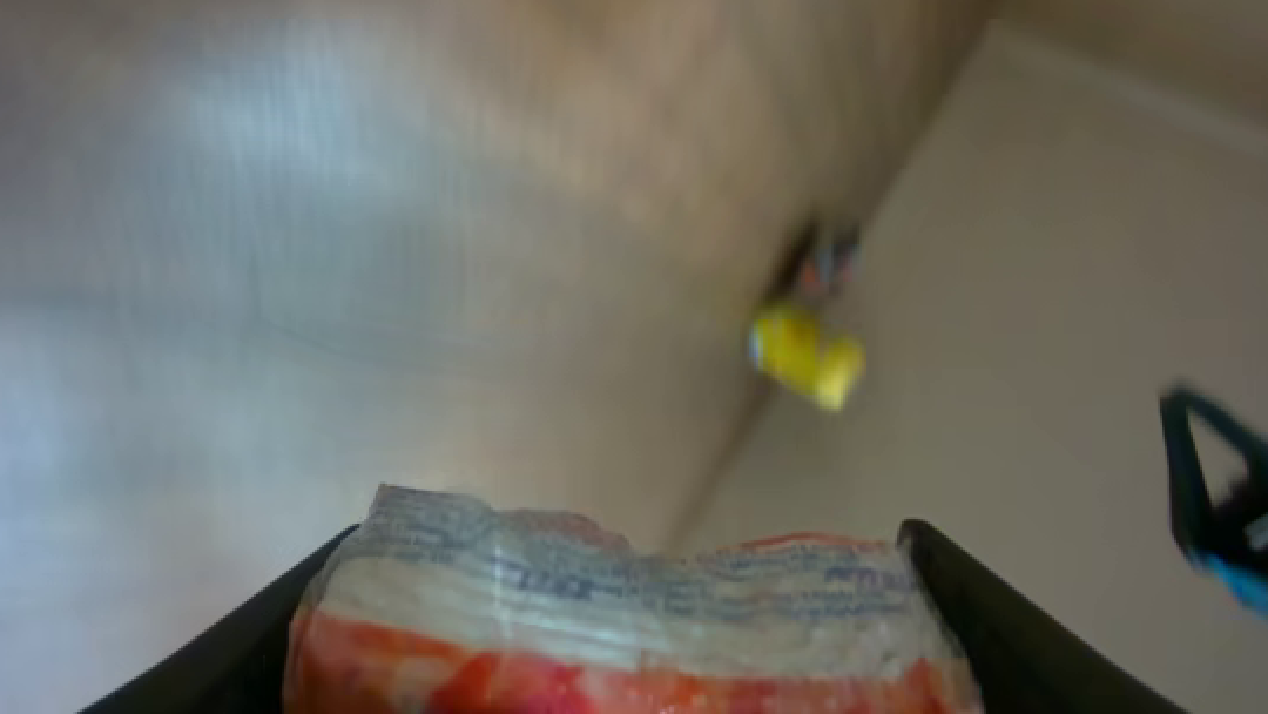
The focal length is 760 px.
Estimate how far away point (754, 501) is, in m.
0.712
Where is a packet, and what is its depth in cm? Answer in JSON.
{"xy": [630, 618], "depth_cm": 7.0}
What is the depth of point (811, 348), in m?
0.604
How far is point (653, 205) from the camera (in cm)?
36.9
